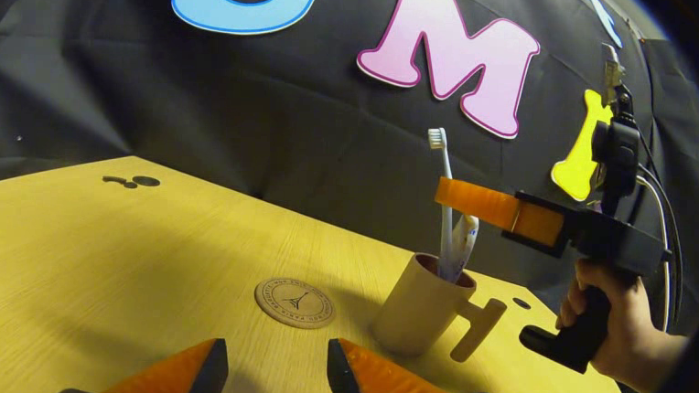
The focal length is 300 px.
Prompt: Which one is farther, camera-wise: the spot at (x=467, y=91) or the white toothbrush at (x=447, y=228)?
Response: The spot at (x=467, y=91)

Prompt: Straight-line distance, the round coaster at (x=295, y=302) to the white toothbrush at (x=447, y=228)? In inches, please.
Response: Approximately 6.8 inches

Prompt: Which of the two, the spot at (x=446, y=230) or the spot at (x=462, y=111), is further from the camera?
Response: The spot at (x=462, y=111)

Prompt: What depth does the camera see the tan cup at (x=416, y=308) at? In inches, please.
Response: Approximately 9.9 inches

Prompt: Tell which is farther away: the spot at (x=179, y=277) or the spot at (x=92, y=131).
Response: The spot at (x=92, y=131)

